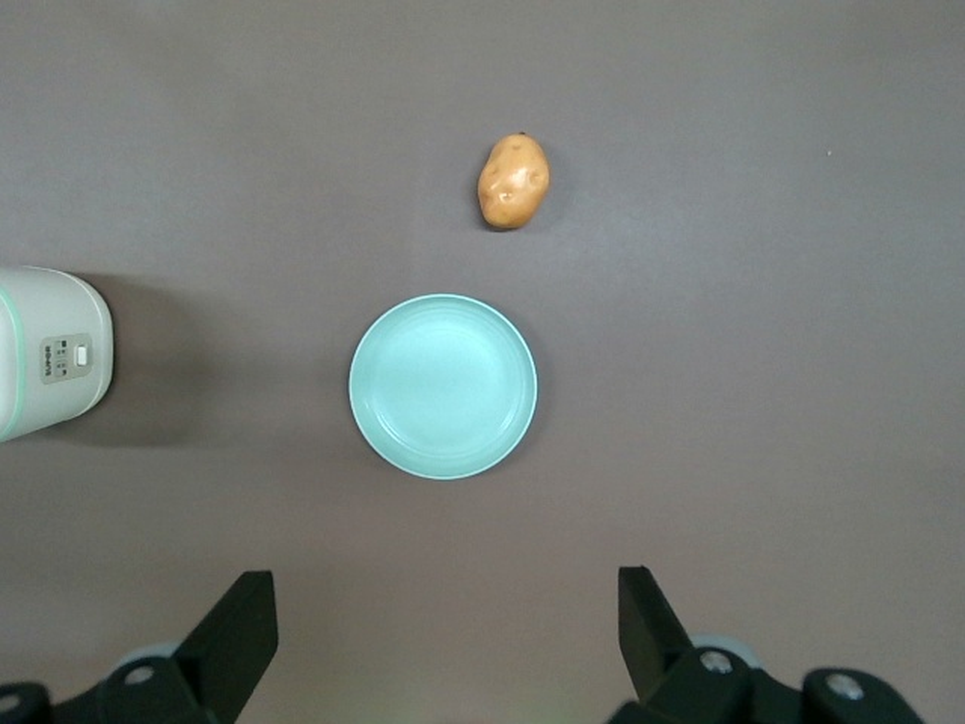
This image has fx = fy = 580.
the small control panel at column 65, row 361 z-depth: 53.9 cm
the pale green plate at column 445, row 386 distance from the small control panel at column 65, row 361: 36.2 cm
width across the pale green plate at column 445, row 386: 19.8 cm
